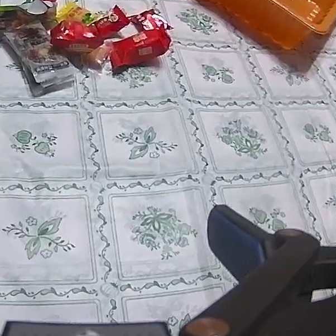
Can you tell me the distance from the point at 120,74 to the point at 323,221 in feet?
0.836

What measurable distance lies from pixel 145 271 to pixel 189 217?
2.41 inches

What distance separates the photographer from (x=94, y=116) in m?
0.383

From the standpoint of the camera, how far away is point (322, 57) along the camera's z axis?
530 millimetres

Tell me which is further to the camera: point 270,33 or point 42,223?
point 270,33

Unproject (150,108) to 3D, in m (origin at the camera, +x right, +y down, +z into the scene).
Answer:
(-0.018, -0.059, 0.405)

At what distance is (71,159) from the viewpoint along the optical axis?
0.351 metres

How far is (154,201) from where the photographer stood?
13.97 inches

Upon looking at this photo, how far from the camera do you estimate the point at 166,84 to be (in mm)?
424

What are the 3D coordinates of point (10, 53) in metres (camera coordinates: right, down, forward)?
(-0.161, -0.117, 0.395)

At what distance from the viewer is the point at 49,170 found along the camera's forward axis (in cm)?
34.0

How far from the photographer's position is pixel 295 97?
18.47 inches

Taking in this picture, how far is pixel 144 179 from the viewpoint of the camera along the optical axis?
363mm

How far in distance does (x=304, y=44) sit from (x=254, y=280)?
0.517 metres

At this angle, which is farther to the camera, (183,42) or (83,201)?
(183,42)

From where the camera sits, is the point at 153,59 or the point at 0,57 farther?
the point at 153,59

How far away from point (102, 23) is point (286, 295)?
0.407 meters
